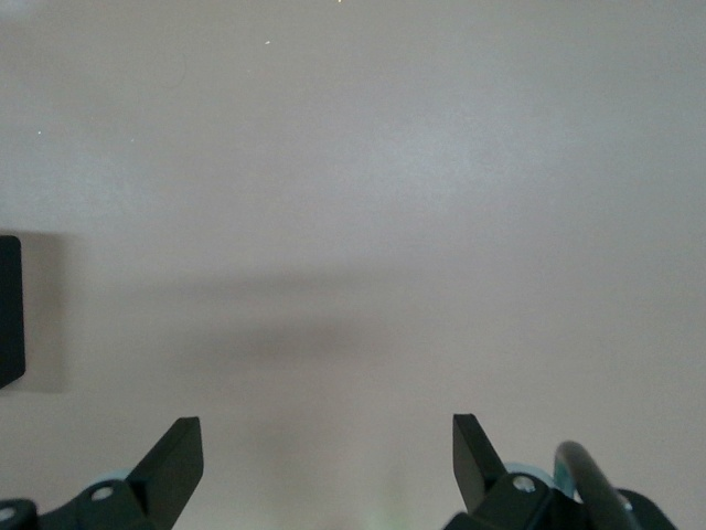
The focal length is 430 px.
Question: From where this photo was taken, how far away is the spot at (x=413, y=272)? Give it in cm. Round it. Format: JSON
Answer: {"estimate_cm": 63}

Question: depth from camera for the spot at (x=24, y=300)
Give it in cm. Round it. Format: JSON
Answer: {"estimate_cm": 66}

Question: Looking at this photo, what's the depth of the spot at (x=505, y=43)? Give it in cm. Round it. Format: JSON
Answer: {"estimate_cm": 58}

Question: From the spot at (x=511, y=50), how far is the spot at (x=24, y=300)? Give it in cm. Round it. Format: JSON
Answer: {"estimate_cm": 81}

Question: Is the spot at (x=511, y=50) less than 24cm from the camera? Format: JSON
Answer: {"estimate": false}

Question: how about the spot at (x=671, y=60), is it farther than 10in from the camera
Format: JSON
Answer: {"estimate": true}

